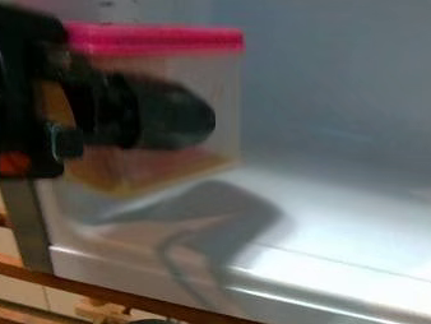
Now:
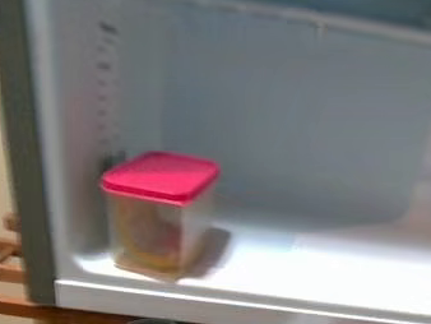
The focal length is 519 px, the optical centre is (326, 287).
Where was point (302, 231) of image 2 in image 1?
[374, 190]
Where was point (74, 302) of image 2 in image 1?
[75, 274]
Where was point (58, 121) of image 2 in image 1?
hidden
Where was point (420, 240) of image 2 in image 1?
out of view
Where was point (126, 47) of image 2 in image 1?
out of view
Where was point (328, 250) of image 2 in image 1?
[403, 221]
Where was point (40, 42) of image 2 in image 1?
out of view
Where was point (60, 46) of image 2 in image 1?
out of view
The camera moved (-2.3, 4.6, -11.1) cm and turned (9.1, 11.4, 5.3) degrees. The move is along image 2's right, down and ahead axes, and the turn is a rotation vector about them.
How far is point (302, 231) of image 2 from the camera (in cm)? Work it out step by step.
Same point in image 1: (374, 190)
Lens distortion: small
Without the rotation = (374, 190) rotated by (-9.1, -11.4, -5.3) degrees = (265, 274)
Parallax in y = 274 - 231 = 43 px
Pixels from centre = 274 - 287 = -13 px
Depth = (focal length * move down - pixels from centre * move ahead) / parallax = (519 * 4.6 - (-13) * (-11.1)) / 43 = (2387.4 - 144.3) / 43 = 2243.1 / 43 = 52.2 cm
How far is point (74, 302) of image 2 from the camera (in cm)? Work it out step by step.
Same point in image 1: (75, 274)
Lens distortion: small
Without the rotation = (75, 274) rotated by (-9.1, -11.4, -5.3) degrees = (-69, 393)
Parallax in x = -69 - 74 = -143 px
Pixels from centre = -69 - 326 = -395 px
Depth = (focal length * move right - pixels from centre * move ahead) / parallax = (519 * (-2.3) - (-395) * (-11.1)) / (-143) = (-1193.7 - 4384.5) / (-143) = -5578.2 / (-143) = 39.0 cm
